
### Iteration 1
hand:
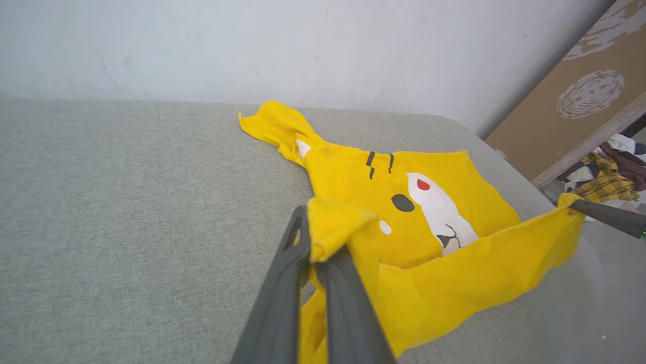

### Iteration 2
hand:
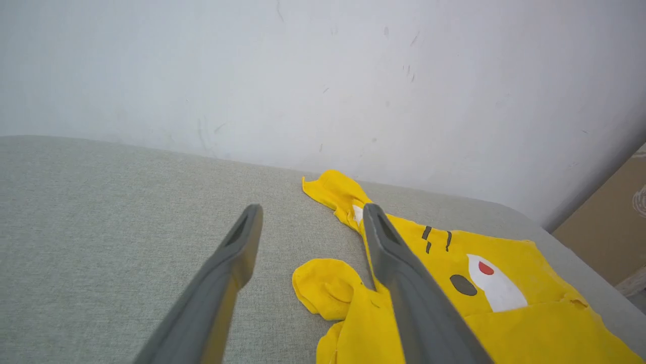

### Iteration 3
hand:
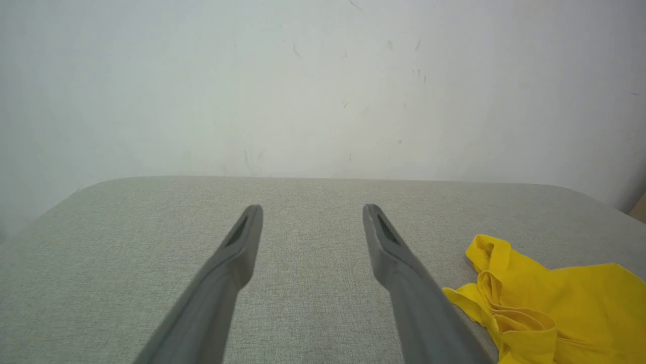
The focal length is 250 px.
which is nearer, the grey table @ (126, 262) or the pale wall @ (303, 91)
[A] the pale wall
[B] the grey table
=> [B]
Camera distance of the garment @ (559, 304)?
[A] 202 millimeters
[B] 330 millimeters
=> [A]
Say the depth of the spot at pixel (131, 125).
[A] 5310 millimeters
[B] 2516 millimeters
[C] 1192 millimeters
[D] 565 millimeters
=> [D]
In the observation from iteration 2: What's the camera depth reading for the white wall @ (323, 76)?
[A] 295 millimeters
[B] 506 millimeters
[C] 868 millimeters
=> [B]
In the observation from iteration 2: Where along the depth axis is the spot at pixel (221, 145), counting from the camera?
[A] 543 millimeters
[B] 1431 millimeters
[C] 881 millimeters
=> [A]
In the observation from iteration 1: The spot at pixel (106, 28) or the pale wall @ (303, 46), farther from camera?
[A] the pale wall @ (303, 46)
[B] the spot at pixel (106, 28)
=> [A]
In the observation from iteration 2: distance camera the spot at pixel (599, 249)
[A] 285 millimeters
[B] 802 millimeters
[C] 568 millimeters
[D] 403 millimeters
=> [B]
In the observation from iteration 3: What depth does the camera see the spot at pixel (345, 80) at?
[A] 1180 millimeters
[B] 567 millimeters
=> [B]
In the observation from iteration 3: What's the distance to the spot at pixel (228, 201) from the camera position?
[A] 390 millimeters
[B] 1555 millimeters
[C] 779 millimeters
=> [A]
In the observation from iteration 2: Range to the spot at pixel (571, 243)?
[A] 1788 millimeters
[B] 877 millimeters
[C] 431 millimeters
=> [B]
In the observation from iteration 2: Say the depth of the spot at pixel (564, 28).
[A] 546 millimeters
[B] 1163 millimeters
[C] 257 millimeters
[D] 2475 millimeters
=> [A]
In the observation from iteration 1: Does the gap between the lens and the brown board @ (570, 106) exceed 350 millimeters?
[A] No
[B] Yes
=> [B]
